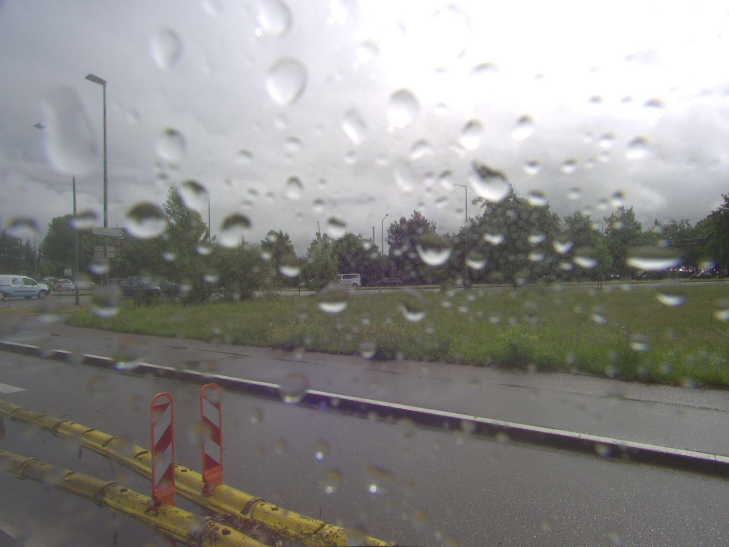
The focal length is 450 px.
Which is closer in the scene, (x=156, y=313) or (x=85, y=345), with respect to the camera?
(x=85, y=345)

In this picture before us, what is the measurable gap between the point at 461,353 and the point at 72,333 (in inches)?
422

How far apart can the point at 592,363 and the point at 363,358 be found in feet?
11.8

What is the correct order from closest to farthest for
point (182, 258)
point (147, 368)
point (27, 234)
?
point (147, 368)
point (27, 234)
point (182, 258)

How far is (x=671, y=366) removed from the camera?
5933 mm

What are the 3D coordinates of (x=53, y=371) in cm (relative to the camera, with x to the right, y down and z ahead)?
(-546, 166, 790)

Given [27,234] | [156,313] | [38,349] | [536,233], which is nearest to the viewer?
[38,349]

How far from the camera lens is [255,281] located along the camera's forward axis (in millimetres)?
24701

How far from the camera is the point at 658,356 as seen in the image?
5.99 meters

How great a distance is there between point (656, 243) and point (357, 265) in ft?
175

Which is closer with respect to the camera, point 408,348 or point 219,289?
point 408,348

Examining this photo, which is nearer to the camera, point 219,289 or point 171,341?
point 171,341

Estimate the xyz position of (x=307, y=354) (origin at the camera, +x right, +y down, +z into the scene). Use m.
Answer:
(-1.09, 1.48, 8.48)

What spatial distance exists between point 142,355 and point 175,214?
53.5 feet

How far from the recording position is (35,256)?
18053 mm

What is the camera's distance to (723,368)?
564cm

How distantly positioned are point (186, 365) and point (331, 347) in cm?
261

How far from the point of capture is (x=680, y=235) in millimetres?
79027

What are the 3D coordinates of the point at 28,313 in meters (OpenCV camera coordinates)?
(-15.19, 1.74, 20.35)

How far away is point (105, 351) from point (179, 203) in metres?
15.5

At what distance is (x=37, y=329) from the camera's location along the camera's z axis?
43.9 ft

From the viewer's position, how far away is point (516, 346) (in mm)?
6884

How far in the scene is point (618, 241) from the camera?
78331 mm
